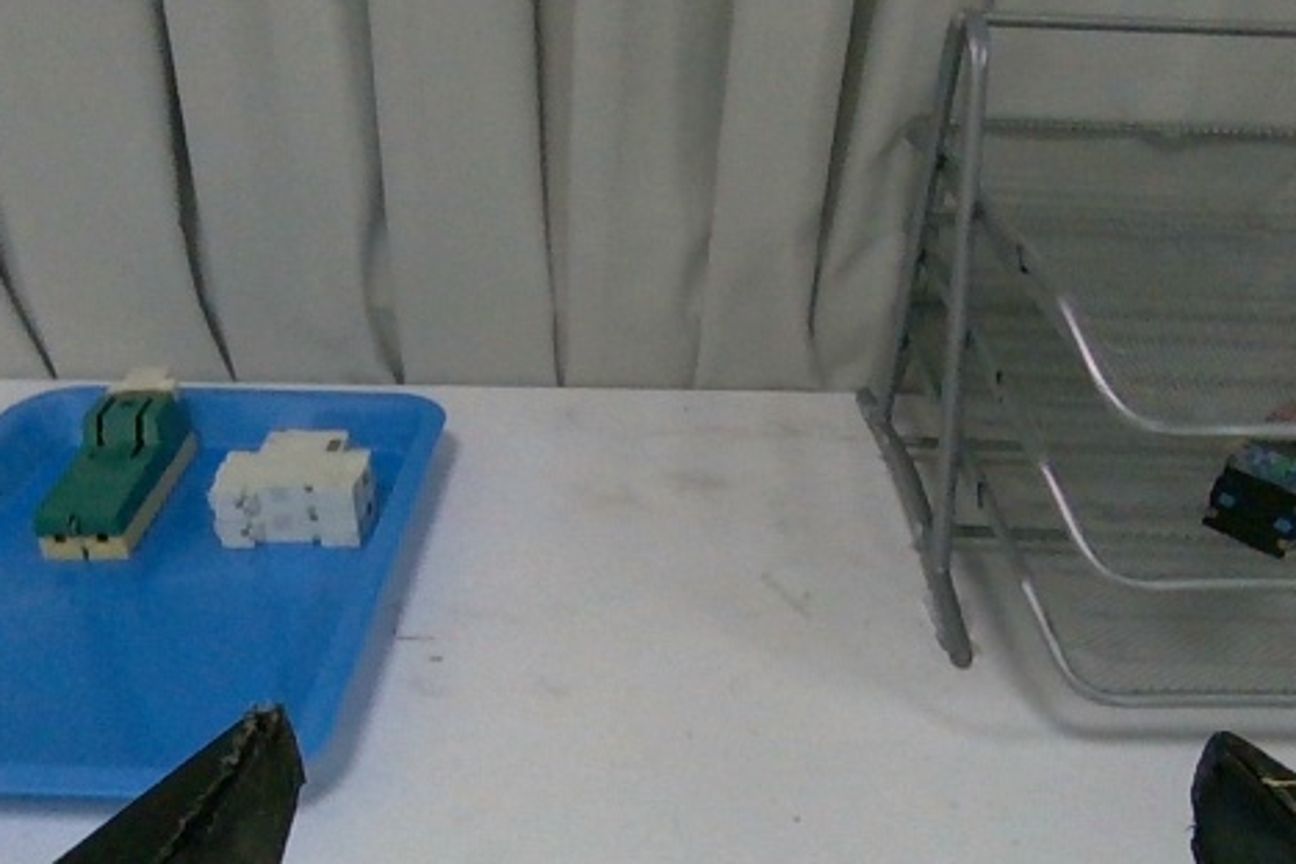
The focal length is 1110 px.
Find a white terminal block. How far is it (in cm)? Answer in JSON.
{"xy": [292, 491], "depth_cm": 57.6}
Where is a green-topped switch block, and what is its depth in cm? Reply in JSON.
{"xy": [114, 474], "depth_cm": 59.4}
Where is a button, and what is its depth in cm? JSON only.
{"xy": [1280, 483], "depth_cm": 49.0}
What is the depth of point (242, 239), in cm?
69.6
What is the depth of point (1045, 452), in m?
0.452
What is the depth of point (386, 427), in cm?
68.2
